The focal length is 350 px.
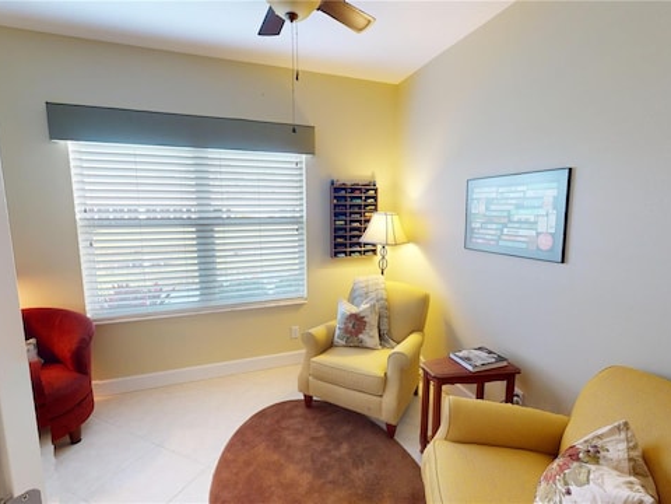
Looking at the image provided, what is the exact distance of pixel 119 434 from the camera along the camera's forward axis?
219 cm

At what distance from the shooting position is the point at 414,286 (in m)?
2.87

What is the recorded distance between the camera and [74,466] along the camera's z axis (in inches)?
75.5

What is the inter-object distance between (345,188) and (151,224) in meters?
1.55

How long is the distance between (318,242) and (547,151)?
1.84 meters

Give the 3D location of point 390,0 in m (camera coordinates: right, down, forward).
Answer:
(0.30, -1.36, 1.88)

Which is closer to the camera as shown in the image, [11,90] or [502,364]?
[502,364]

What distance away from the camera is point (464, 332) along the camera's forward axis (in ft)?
7.90

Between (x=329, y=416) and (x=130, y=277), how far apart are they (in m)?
1.76

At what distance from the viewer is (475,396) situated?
215 centimetres

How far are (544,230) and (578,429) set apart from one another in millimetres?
925

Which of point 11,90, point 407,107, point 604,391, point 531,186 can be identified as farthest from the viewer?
point 407,107

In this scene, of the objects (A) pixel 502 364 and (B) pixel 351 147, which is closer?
(A) pixel 502 364

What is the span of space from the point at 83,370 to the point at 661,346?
2.94 metres

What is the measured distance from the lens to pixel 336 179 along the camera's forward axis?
3034mm

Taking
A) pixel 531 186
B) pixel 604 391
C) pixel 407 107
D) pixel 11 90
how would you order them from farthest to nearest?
pixel 407 107
pixel 11 90
pixel 531 186
pixel 604 391

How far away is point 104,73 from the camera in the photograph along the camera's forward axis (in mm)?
2402

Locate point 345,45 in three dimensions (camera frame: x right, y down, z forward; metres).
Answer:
(0.08, -1.42, 2.39)

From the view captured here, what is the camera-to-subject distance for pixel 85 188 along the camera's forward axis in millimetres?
2452

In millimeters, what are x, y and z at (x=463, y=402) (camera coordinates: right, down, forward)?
(540, 631, 1450)

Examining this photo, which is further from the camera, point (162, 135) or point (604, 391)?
point (162, 135)

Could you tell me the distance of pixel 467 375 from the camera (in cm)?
182

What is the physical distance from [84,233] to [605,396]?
3.11 metres
